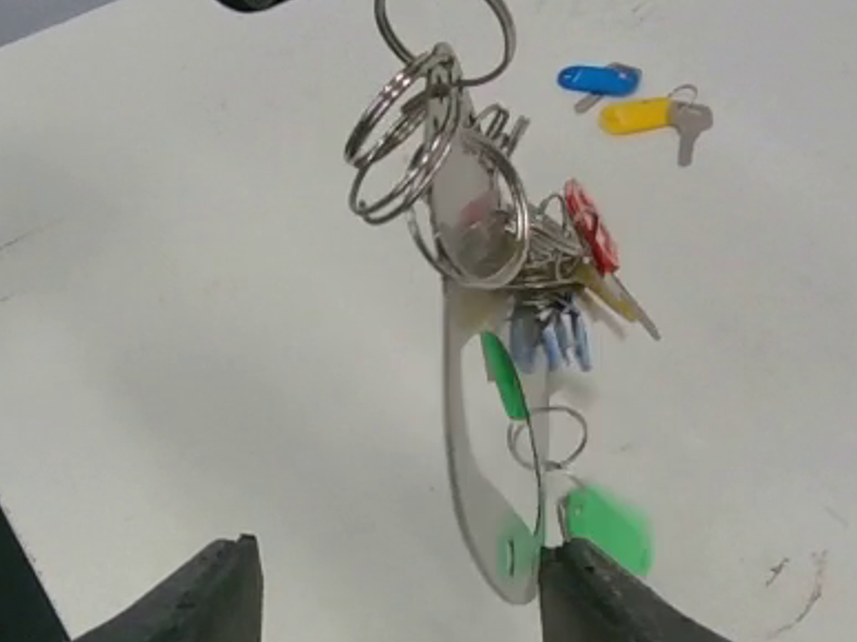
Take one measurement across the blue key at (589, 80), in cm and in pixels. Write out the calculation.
Real size ≈ 4.7 cm
Endpoints: (559, 80), (638, 80)
Apparent size = 638 - 559 = 79 px
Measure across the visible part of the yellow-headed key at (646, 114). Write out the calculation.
Real size ≈ 4.2 cm
Endpoints: (600, 121), (673, 111)
Apparent size = √((673 - 600)² + (121 - 111)²) = 74 px
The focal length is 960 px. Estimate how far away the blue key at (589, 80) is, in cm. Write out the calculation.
Depth = focal length × real size / apparent size = 960 × 4.7 / 79 = 57.1 cm
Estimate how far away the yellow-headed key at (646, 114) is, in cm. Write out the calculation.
Depth = focal length × real size / apparent size = 960 × 4.2 / 74 = 54.5 cm
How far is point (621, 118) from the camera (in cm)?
54.1
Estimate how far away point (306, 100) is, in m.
0.586
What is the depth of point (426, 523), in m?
0.390
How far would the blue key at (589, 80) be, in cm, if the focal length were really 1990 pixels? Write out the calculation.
Depth = focal length × real size / apparent size = 1990 × 4.7 / 79 = 118.4 cm
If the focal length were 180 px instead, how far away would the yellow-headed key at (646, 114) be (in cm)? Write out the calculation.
Depth = focal length × real size / apparent size = 180 × 4.2 / 74 = 10.2 cm
